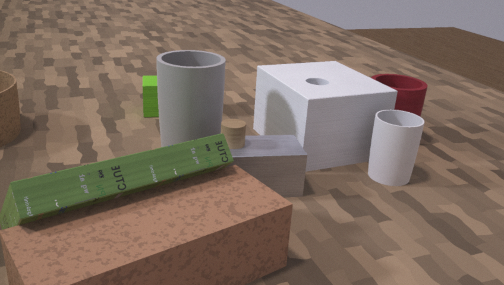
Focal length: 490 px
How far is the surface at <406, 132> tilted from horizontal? 90 deg
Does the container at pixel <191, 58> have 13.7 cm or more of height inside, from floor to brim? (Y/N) N
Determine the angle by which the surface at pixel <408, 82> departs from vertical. 0 deg
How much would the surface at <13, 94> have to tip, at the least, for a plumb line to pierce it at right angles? 90 deg
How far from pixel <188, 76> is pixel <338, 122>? 11.7 cm
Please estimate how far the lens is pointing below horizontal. 24 deg
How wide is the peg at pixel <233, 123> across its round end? 1.7 cm
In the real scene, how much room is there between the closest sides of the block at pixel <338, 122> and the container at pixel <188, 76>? 4.4 cm
